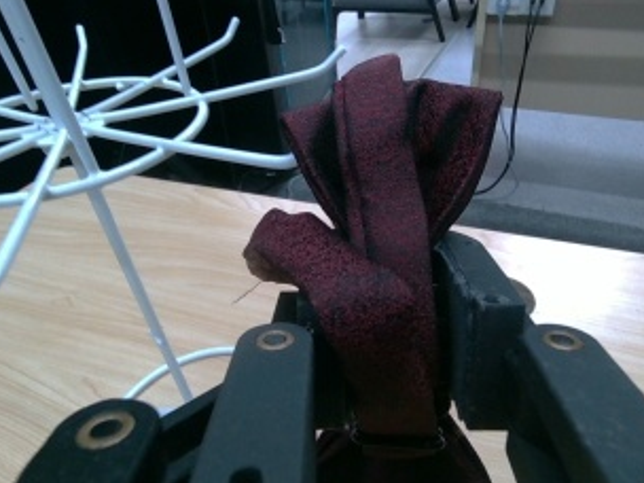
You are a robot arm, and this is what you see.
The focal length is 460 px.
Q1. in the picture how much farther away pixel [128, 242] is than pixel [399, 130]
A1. Pixel [128, 242] is farther by 371 mm.

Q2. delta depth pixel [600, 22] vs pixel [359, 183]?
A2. 979 mm behind.

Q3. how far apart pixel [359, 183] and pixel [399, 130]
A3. It comes to 13 mm.

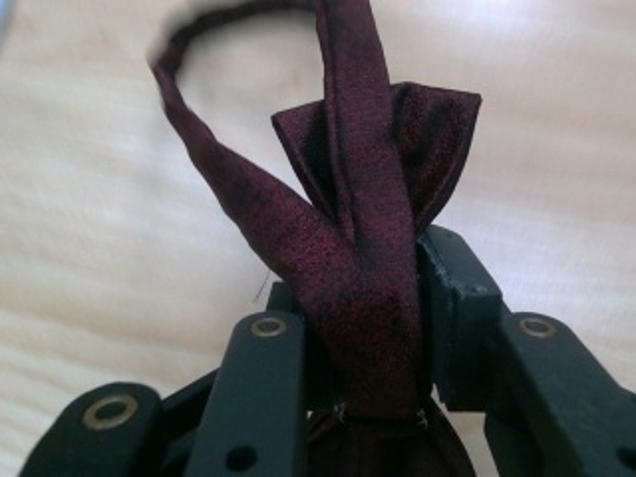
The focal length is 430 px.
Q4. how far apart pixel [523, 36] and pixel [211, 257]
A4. It comes to 146 mm.

